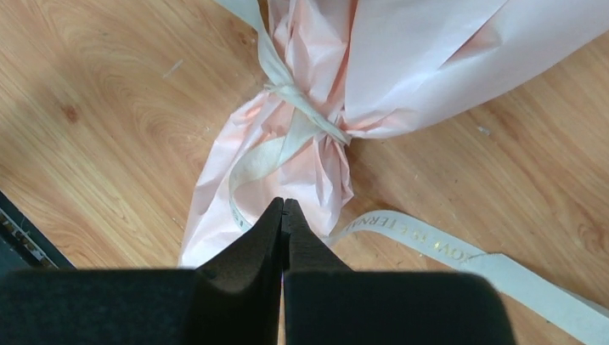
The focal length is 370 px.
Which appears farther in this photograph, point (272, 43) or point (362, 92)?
point (272, 43)

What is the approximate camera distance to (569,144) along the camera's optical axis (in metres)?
0.25

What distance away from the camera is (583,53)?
0.767ft

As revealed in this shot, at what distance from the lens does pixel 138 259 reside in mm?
334

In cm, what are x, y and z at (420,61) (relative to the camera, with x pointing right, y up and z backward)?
(5.8, 5.5, -18.0)

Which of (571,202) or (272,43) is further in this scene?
(571,202)

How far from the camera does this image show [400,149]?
269 millimetres

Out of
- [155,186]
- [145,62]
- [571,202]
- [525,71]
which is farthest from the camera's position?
[155,186]

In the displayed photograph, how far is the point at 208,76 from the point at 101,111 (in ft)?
0.33

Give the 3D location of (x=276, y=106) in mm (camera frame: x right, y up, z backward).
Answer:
(-18, 43, -238)

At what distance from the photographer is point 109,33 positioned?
0.929ft

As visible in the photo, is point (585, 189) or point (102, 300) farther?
point (585, 189)

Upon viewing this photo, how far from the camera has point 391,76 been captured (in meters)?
0.19

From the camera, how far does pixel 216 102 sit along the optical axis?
28.3 cm

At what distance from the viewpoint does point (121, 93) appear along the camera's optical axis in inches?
11.60

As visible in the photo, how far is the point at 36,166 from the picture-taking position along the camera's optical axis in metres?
0.33

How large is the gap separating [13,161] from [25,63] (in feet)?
0.30

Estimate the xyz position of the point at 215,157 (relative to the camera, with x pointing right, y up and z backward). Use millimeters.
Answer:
(-66, 11, -271)

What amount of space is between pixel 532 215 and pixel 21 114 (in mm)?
426

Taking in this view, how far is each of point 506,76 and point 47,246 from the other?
41.0 centimetres

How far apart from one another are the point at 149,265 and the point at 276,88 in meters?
0.21

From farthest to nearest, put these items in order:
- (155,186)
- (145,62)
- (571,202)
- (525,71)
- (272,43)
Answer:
(155,186), (145,62), (571,202), (272,43), (525,71)

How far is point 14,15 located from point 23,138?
0.10 m
